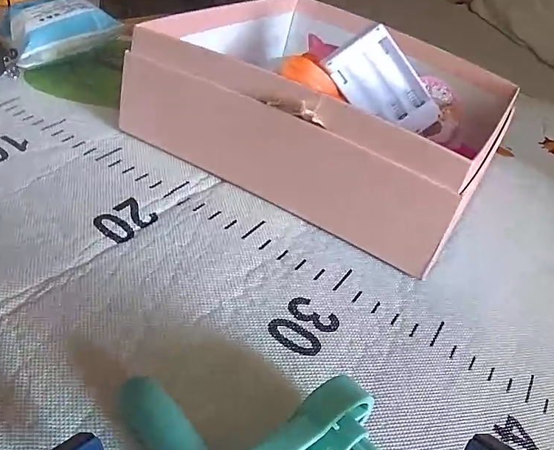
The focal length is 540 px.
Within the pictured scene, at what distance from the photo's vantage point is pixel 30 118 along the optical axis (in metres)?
0.318

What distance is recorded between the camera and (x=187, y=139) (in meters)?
0.299

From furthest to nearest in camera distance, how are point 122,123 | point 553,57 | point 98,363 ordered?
point 553,57 → point 122,123 → point 98,363

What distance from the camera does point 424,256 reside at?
25.6 centimetres

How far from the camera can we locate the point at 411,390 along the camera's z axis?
0.208m

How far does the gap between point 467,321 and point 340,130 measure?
0.356ft

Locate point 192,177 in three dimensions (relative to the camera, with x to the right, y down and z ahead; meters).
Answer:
(-0.046, -0.026, 0.297)

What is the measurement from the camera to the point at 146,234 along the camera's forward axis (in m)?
0.250

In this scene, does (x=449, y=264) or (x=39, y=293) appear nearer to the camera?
(x=39, y=293)

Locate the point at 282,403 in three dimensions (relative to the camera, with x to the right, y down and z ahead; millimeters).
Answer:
(2, 64, 191)

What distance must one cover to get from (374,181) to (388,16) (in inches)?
40.76

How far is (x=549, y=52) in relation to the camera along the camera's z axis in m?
1.289

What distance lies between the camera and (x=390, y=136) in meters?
0.242

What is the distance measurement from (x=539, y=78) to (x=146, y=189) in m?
1.078

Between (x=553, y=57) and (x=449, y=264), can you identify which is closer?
(x=449, y=264)

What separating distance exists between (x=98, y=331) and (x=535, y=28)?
149.9cm

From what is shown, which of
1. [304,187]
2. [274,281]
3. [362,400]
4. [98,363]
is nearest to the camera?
[362,400]

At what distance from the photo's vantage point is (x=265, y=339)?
213 mm

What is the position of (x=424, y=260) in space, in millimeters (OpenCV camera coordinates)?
(70, 16, 257)

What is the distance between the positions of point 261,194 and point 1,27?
11.27 inches

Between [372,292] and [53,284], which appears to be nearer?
[53,284]

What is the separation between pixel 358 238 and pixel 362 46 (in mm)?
138

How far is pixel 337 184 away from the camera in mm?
263
